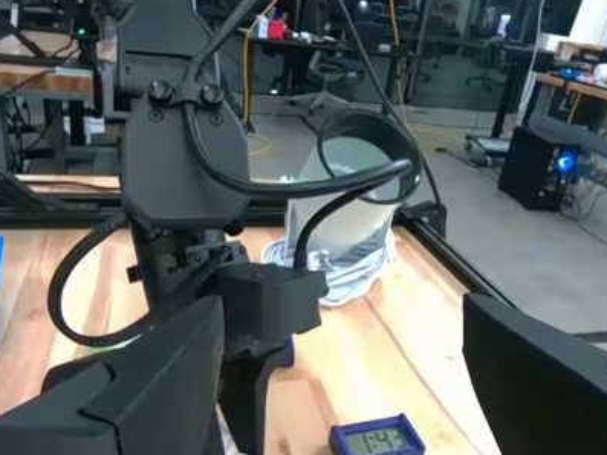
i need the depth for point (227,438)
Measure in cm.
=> approx. 31.7 centimeters
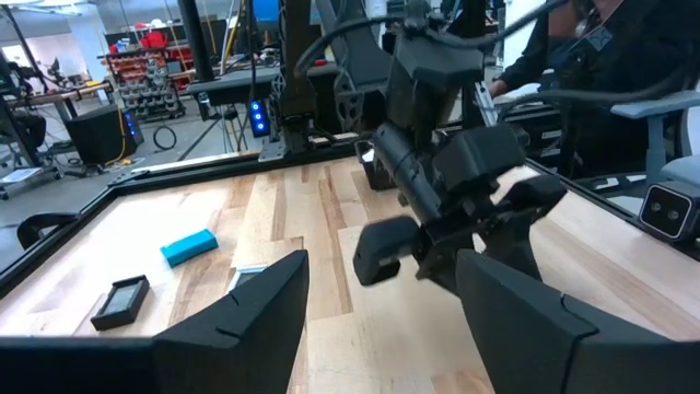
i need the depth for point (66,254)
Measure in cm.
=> approx. 49.4 centimeters
